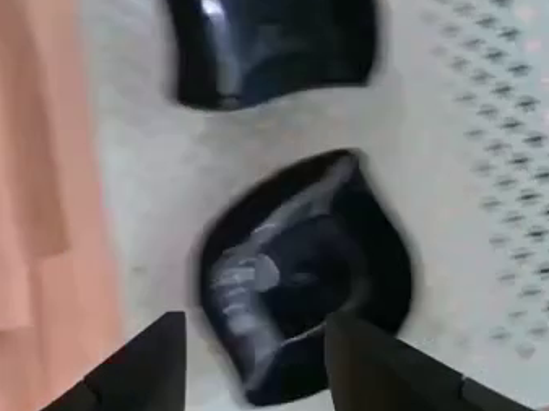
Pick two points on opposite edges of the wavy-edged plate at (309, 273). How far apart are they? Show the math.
Actual size ≈ 8.8 cm
Edges: (210, 323), (398, 235)
Apparent size = √((398 − 210)² + (323 − 235)²) = 208 px
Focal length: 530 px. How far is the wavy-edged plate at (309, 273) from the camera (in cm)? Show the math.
Distance from the camera = focal length × actual size / apparent size = 530 × 8.8 / 208 = 22.4 cm
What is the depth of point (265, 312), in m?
0.22
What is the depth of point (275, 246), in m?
0.23
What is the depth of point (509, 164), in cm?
22.5
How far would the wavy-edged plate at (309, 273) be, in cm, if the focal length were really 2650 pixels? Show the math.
Distance from the camera = focal length × actual size / apparent size = 2650 × 8.8 / 208 = 112.1 cm
